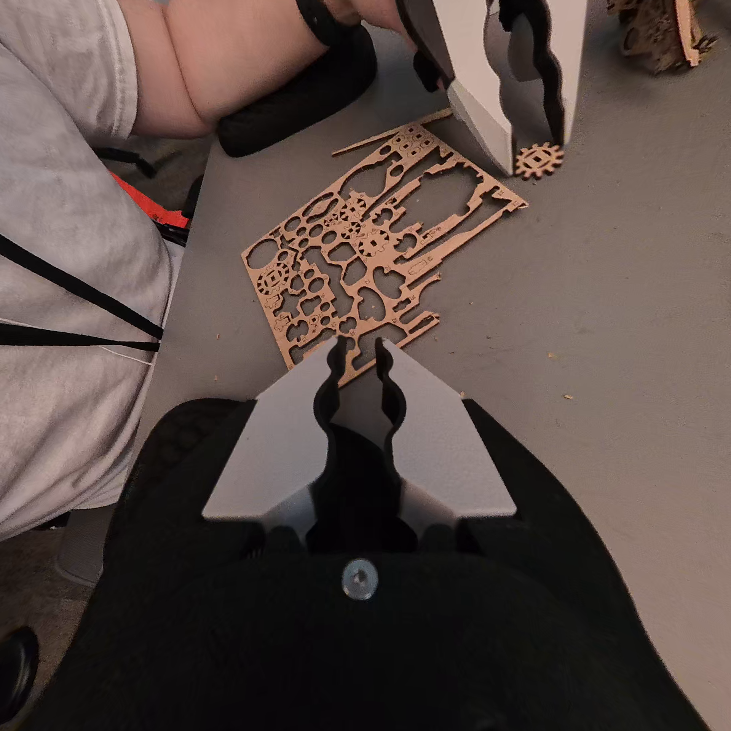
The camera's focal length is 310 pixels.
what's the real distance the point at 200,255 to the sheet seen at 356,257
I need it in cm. 17.0 cm
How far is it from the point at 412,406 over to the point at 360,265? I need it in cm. 15.5 cm
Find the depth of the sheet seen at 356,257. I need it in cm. 22.1 cm
